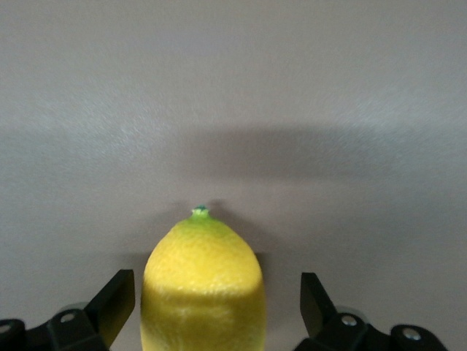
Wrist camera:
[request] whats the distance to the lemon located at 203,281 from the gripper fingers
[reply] About 47 mm.
